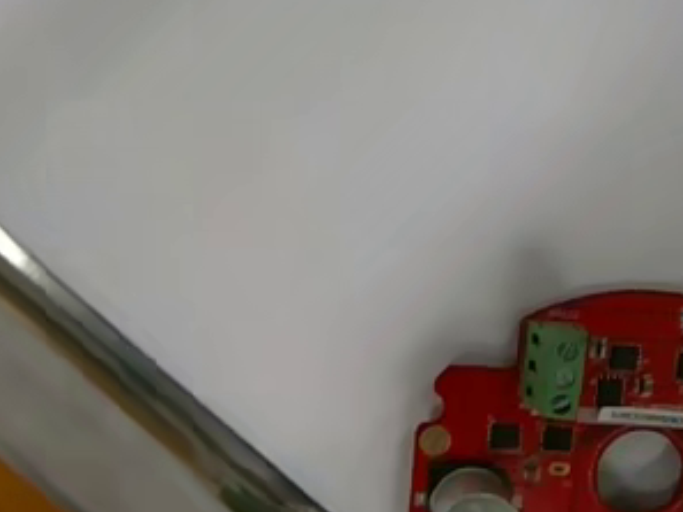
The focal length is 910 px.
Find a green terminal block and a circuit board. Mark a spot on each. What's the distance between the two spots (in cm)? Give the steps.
Green terminal block: pixel (553, 373), depth ≈ 17.5 cm
Circuit board: pixel (513, 510), depth ≈ 16.2 cm
Gap in the image plane ≈ 2.4 cm
Depth gap = 17.5 - 16.2 = 1.3 cm
Total distance = √(gap in the image plane² + depth gap²) = √(2.4² + 1.3²) = 2.7 cm
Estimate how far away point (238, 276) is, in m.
0.173
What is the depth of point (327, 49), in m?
0.165
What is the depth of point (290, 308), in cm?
17.5
